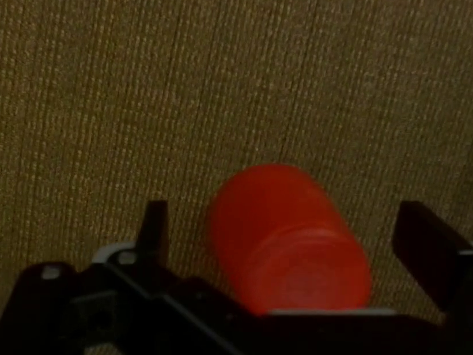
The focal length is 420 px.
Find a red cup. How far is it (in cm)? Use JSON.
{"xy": [287, 249], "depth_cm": 17.1}
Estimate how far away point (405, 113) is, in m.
0.251
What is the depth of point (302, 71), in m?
0.244
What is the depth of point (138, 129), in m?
0.248
